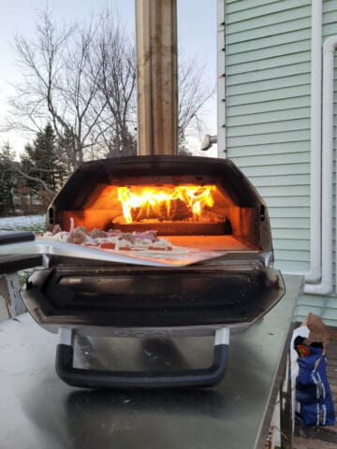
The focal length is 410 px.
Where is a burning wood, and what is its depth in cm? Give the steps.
Location: (165, 202)
Edge pixels: (122, 204), (213, 200)
Span in pixels = √((213 - 122)² + (204 - 200)²) = 91 px
Actual span ≈ 19.5 cm
Distance from the camera = focal length · actual span / span in pixels = 410 · 19.5 / 91 = 87.9 cm
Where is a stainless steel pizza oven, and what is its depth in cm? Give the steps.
Location: (156, 289)
Edge pixels: (25, 304), (267, 218)
Span in pixels = √((267 - 25)² + (304 - 218)²) = 257 px
Actual span ≈ 37.6 cm
Distance from the camera = focal length · actual span / span in pixels = 410 · 37.6 / 257 = 60.0 cm
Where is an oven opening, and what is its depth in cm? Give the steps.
Location: (169, 211)
Edge pixels: (65, 210), (257, 226)
Span in pixels = √((257 - 65)² + (226 - 210)²) = 193 px
Actual span ≈ 40.2 cm
Distance from the camera = focal length · actual span / span in pixels = 410 · 40.2 / 193 = 85.4 cm
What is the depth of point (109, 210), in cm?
85.9
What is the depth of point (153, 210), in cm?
89.9
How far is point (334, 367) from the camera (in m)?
1.186
